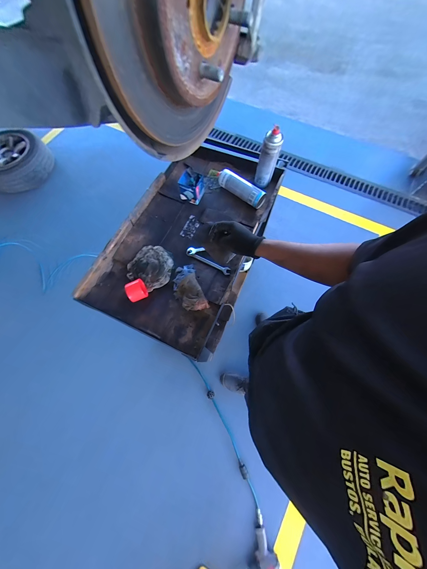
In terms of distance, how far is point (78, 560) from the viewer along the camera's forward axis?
1.145 metres

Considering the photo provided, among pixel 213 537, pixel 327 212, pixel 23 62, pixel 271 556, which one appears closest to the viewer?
pixel 23 62

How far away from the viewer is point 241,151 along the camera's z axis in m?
0.940

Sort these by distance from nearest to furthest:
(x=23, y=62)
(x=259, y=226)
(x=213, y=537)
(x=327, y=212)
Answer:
(x=23, y=62) → (x=259, y=226) → (x=213, y=537) → (x=327, y=212)

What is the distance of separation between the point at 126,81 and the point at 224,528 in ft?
5.864

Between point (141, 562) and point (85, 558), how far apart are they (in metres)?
0.328

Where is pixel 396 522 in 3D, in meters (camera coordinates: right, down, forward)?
(0.125, 0.163, 0.143)

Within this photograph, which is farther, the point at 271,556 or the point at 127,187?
the point at 127,187

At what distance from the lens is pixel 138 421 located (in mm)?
1375

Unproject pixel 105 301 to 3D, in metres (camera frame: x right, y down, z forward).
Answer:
(-0.369, 0.057, 0.717)

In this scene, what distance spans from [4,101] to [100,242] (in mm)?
1885

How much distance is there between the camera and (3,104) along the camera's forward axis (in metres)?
0.229

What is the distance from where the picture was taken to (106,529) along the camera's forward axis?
118.5cm

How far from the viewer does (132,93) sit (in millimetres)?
202

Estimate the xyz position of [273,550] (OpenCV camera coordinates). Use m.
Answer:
(0.289, 1.290, 1.013)

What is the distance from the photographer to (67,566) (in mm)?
1138

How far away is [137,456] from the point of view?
4.242 feet

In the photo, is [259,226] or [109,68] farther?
[259,226]

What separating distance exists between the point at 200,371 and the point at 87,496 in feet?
3.196

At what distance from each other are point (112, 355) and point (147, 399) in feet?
1.374

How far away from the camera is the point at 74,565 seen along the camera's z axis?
1.143 meters

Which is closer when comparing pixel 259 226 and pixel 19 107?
pixel 19 107

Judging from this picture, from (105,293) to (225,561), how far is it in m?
1.484
